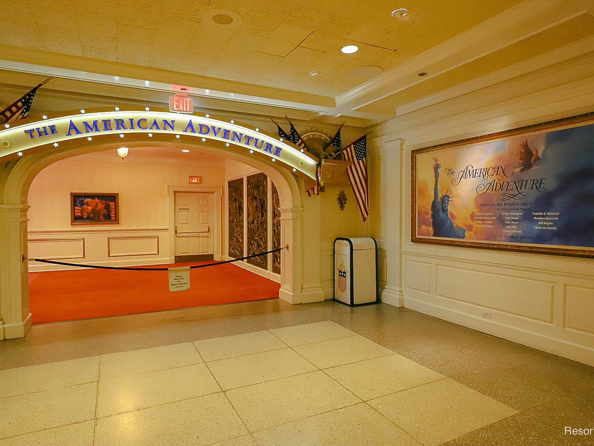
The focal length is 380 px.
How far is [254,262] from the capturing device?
9303 mm

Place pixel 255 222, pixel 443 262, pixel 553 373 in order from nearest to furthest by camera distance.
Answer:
pixel 553 373 → pixel 443 262 → pixel 255 222

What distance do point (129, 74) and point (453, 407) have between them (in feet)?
15.0

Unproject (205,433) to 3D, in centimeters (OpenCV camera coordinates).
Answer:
(-62, 141, 257)

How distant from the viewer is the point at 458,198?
498 cm

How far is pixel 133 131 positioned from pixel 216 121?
1.03 meters

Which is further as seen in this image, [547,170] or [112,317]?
[112,317]

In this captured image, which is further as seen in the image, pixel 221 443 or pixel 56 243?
pixel 56 243

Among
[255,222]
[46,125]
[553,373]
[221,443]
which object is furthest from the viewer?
[255,222]

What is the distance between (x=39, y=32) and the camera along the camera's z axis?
3.48m

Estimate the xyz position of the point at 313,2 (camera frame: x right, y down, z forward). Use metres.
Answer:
(0.13, -1.73, 3.01)

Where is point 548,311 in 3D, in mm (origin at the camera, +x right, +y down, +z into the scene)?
(2623, 922, 3984)

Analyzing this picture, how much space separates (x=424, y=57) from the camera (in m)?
4.05

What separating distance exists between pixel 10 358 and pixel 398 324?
443 cm

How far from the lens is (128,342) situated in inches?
172

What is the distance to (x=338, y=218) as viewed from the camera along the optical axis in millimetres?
6567

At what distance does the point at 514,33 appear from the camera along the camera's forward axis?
3.36 metres

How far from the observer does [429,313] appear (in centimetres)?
549

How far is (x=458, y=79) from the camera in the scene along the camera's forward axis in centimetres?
450

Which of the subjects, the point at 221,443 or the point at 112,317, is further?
the point at 112,317

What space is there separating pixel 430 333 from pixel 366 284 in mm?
1589

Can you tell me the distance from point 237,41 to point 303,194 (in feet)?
9.65

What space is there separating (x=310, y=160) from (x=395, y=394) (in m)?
3.59
